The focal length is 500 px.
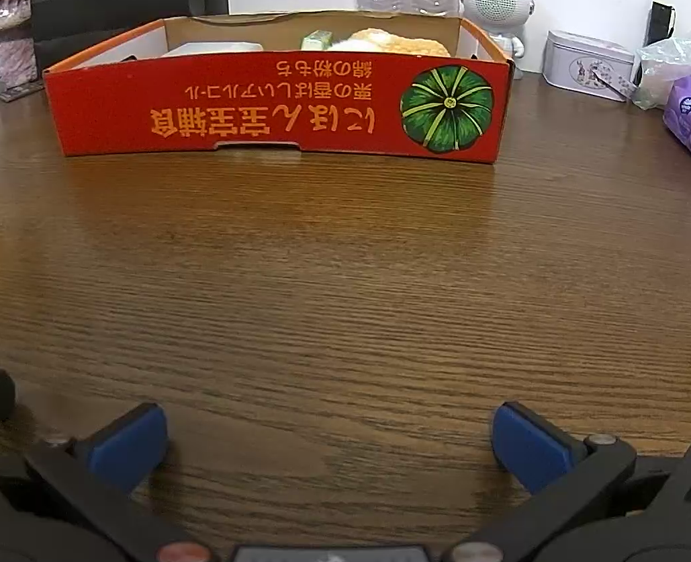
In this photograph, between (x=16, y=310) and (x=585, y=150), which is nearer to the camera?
(x=16, y=310)

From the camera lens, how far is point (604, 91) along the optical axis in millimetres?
506

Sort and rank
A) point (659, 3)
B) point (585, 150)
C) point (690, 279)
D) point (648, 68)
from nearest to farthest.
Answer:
1. point (690, 279)
2. point (585, 150)
3. point (648, 68)
4. point (659, 3)

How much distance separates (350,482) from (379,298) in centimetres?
8.6

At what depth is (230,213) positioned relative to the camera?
0.262 metres

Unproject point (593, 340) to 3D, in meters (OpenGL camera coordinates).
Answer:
(0.103, -0.024, -0.189)

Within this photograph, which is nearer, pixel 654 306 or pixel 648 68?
pixel 654 306

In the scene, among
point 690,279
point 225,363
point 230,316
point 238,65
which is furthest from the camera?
point 238,65

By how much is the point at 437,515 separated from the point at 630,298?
148 mm

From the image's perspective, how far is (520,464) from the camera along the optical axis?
11.4 centimetres

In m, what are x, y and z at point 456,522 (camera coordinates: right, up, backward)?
(0.032, -0.069, -0.129)

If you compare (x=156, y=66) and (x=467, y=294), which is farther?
(x=156, y=66)

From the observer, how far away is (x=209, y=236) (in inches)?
9.62

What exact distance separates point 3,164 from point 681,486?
1.513 feet

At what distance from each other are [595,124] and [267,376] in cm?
40.3

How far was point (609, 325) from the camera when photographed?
7.73 inches

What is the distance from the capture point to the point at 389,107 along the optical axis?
0.977 ft

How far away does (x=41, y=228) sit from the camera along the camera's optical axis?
0.253 m

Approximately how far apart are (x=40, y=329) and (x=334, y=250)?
14.0cm

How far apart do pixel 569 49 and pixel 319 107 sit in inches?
14.60

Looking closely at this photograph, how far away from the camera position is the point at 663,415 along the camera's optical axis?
6.16 inches

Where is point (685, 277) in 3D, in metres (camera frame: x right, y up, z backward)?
(0.184, 0.002, -0.225)

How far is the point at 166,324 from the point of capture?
193 mm
